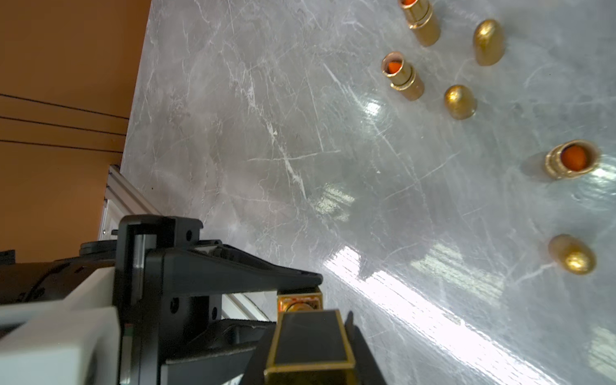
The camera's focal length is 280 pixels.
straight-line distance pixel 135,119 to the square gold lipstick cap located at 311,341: 0.603 metres
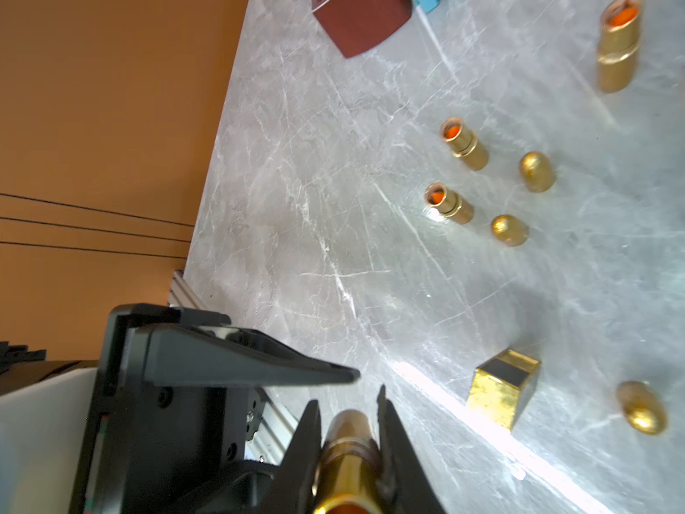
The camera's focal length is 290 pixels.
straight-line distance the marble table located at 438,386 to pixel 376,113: 0.264 metres
